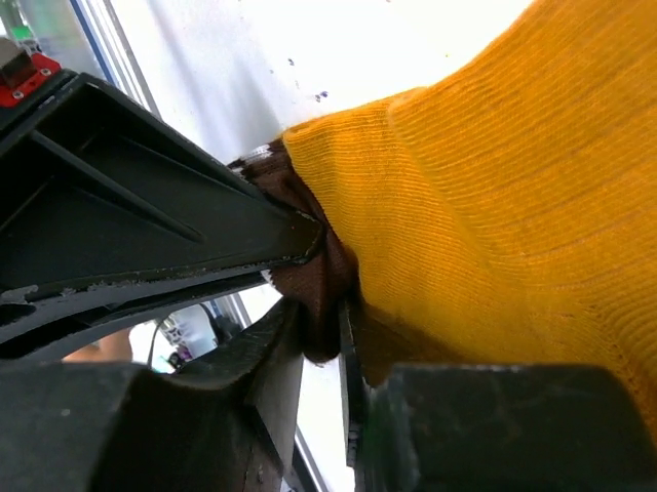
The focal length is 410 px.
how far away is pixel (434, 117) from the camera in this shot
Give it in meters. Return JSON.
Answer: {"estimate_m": 0.073}
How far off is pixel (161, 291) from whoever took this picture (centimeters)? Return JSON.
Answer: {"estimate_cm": 11.4}
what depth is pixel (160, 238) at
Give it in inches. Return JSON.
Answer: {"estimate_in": 4.4}
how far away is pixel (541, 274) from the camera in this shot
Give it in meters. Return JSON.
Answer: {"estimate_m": 0.069}
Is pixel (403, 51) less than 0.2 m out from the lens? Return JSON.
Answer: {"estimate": true}
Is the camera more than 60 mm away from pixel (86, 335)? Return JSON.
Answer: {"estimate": true}
